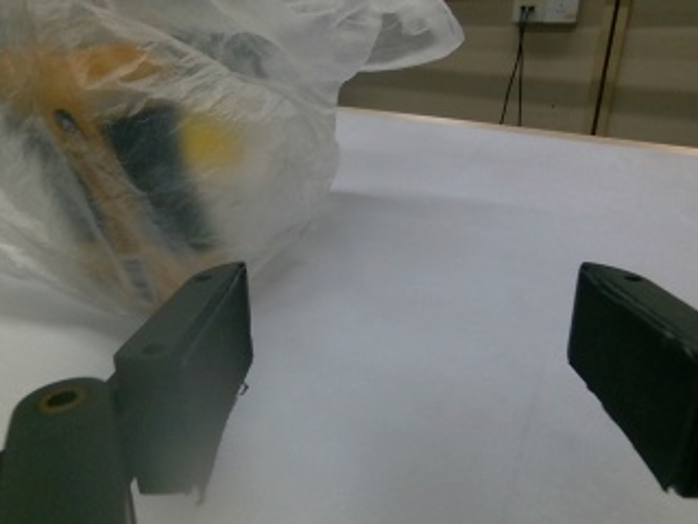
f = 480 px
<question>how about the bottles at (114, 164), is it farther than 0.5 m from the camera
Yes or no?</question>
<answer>No.</answer>
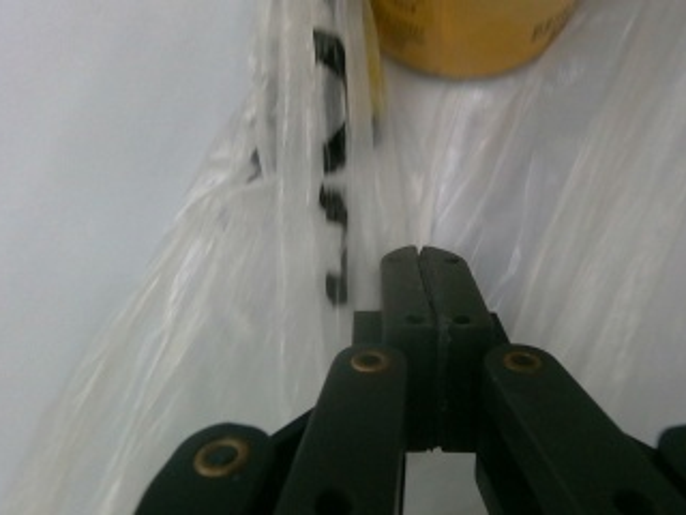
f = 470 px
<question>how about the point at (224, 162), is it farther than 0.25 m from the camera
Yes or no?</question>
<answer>No.</answer>
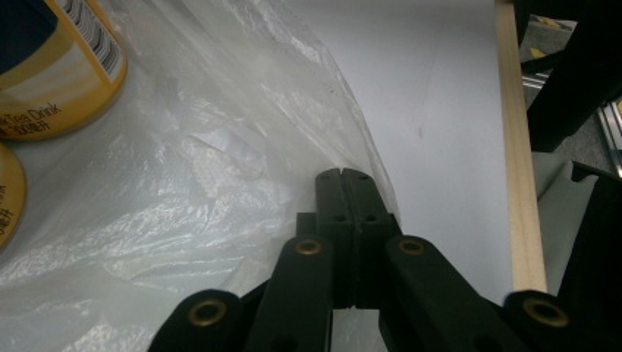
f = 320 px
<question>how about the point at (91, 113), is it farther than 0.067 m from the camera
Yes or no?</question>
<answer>Yes.</answer>
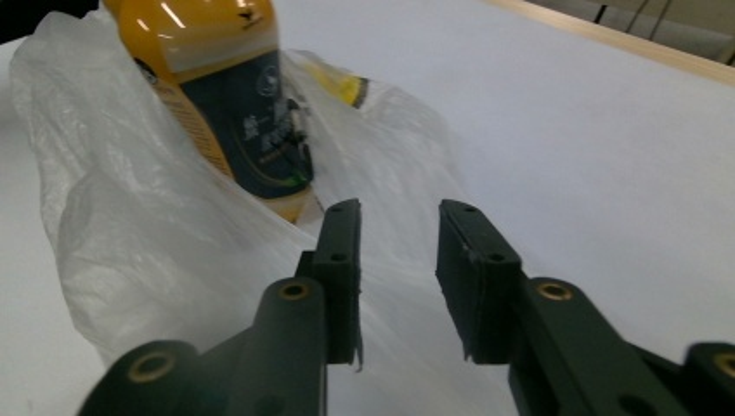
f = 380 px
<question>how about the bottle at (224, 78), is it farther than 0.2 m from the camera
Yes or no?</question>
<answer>No.</answer>
